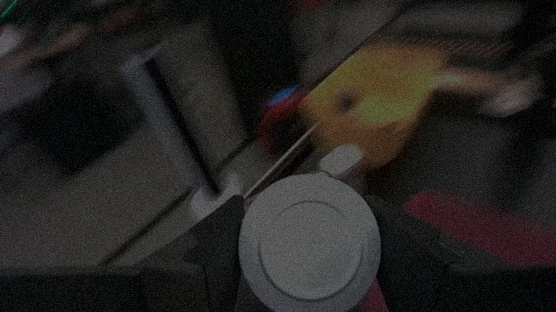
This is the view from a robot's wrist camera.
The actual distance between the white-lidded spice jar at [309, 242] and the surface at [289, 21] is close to 189 cm.
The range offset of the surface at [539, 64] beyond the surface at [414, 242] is 41 cm.
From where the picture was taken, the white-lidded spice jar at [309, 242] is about 8 cm away.
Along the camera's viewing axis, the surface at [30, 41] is 216 cm out.
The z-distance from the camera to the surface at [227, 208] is 9 cm.
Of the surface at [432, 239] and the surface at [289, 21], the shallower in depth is the surface at [432, 239].
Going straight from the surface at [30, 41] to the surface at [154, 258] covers 299 cm.
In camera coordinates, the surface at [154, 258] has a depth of 6 cm.
